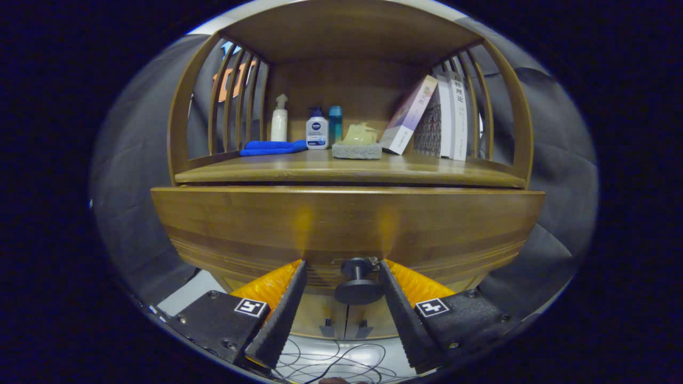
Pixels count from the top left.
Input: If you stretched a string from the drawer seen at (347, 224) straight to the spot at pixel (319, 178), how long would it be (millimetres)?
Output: 48 millimetres
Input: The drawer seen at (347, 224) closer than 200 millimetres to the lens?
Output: Yes
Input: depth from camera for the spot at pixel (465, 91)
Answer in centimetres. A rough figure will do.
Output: 24 centimetres
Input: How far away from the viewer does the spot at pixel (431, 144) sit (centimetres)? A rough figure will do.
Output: 35 centimetres
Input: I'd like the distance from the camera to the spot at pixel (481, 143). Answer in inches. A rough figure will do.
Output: 10 inches
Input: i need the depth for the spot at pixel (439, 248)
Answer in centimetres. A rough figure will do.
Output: 15 centimetres
